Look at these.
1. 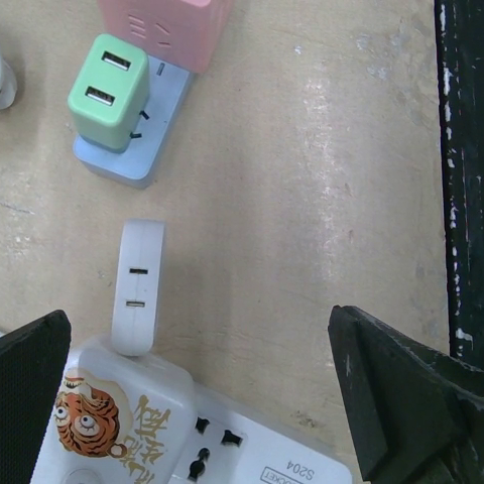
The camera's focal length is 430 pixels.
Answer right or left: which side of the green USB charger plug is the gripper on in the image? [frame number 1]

right

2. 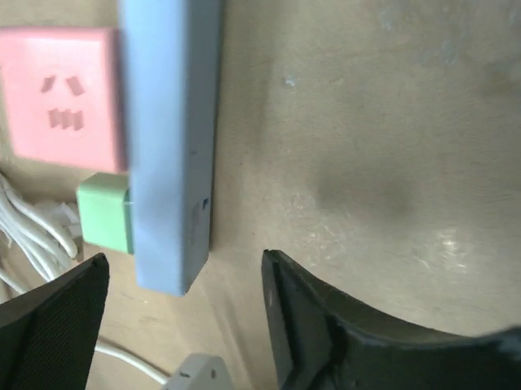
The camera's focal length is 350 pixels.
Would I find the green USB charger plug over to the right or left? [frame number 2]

left

